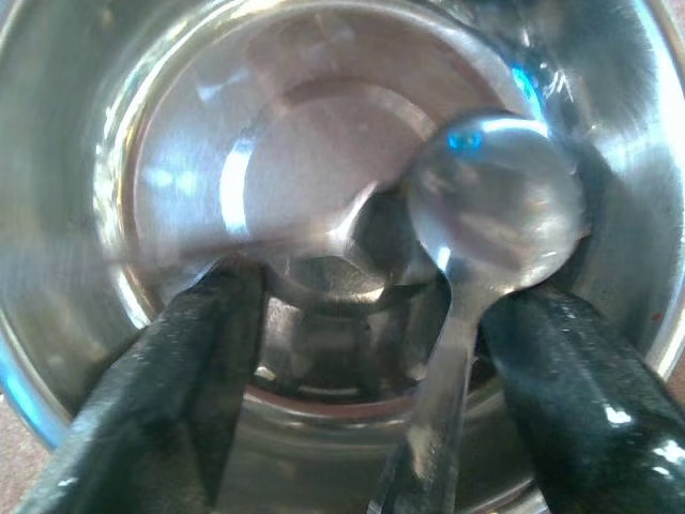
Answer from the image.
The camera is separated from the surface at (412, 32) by 12.0 cm.
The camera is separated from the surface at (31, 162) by 10.9 cm.
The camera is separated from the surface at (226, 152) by 12.5 cm.
